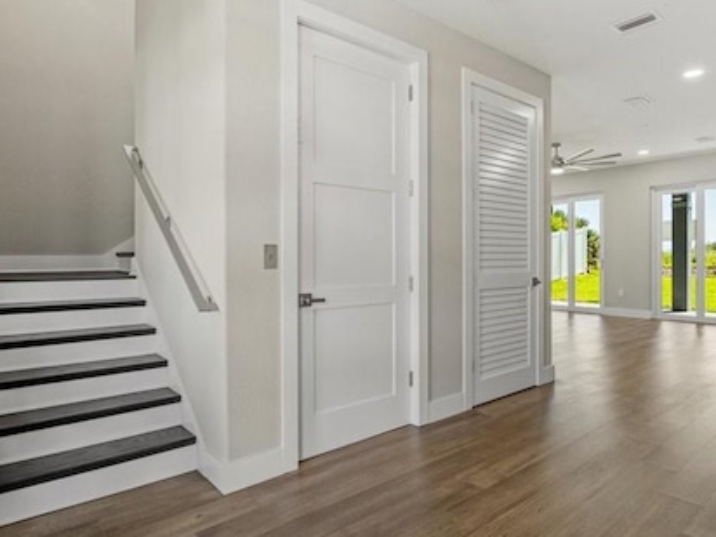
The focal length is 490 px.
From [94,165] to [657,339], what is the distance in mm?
7067

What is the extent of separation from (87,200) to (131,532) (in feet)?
11.7

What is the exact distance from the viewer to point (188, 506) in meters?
2.35

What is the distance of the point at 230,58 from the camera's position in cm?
245

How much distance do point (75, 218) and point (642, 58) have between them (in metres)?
5.27

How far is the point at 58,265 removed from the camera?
462cm

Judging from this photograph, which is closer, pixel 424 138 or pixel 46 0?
pixel 424 138

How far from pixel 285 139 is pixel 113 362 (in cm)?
168

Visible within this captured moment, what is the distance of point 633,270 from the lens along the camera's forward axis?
8.70 metres

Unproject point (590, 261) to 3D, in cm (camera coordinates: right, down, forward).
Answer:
(468, -15, 952)

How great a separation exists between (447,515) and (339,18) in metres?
2.70

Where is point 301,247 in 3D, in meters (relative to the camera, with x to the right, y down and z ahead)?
(-0.31, -0.12, 2.78)

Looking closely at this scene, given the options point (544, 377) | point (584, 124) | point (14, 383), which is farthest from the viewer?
point (584, 124)

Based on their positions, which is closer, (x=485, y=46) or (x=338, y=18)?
(x=338, y=18)

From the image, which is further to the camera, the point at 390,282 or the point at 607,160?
the point at 607,160

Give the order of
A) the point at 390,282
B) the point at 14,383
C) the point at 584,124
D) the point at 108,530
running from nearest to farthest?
the point at 108,530 → the point at 14,383 → the point at 390,282 → the point at 584,124

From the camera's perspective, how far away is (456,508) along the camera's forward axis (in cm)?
227

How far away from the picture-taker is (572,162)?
7597 millimetres

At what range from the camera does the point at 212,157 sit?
254 centimetres

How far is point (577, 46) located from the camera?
3.65m

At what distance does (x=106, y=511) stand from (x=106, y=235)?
3267 mm

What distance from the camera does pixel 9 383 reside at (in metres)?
2.60

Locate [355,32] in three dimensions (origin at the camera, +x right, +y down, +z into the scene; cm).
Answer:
(-1, -144, 290)
